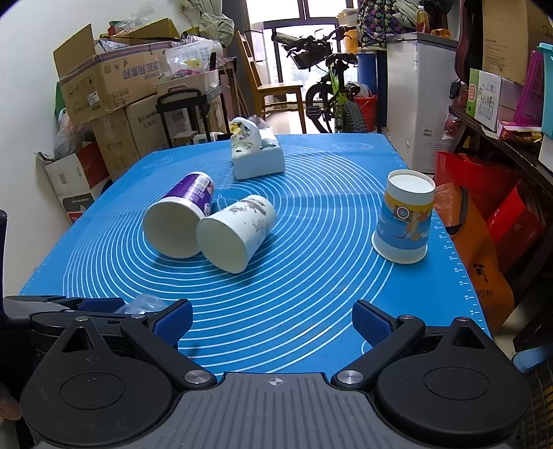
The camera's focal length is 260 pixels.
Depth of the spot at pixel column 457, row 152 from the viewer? I'd estimate 89.5 cm.
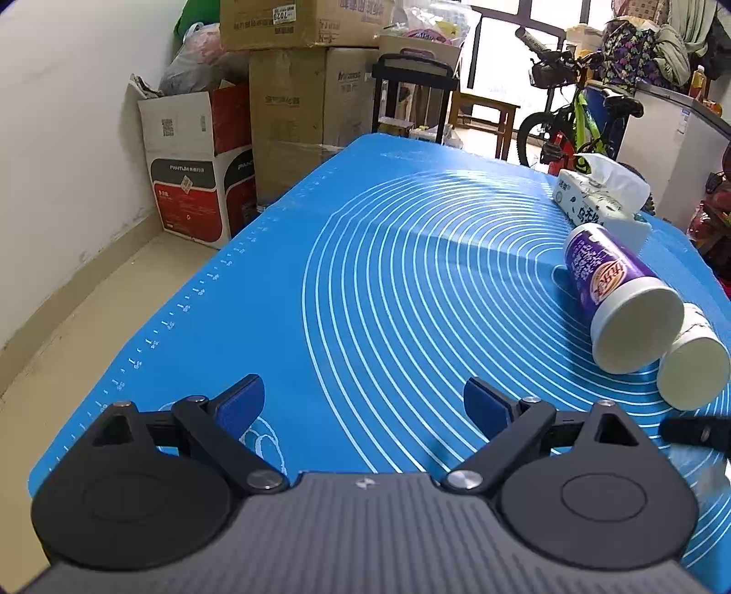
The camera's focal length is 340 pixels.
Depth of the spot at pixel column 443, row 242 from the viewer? I'd estimate 31.0 cm.
